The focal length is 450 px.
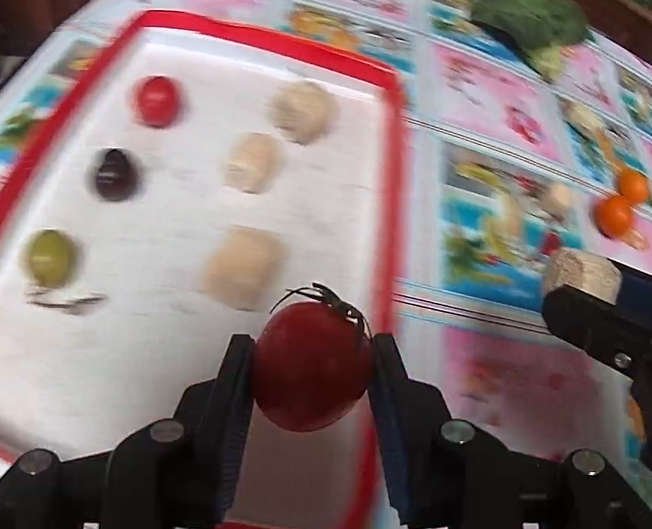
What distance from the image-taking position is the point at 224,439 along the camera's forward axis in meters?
0.077

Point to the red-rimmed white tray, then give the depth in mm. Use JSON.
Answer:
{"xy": [392, 169], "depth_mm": 251}

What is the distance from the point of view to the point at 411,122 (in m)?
0.309

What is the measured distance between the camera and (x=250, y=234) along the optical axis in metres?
0.198

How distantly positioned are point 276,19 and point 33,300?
0.982 ft

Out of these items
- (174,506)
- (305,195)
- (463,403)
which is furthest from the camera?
(305,195)

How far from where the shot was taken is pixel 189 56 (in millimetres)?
287

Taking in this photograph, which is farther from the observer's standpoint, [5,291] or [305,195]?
[305,195]

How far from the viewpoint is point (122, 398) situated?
0.171 meters

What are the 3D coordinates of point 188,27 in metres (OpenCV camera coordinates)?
(-0.099, -0.170, 0.275)

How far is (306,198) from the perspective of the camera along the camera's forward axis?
24.7cm

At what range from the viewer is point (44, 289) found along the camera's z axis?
183 millimetres

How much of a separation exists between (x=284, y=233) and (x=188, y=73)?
0.144m

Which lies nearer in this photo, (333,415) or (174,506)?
(174,506)

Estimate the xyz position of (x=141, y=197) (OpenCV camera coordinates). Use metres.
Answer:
(-0.099, -0.035, 0.222)

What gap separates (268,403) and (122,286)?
12.4 centimetres

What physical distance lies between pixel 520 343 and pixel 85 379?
22.6 centimetres

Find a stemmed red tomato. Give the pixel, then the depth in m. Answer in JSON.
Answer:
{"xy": [313, 364], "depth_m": 0.102}

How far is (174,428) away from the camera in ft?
0.250
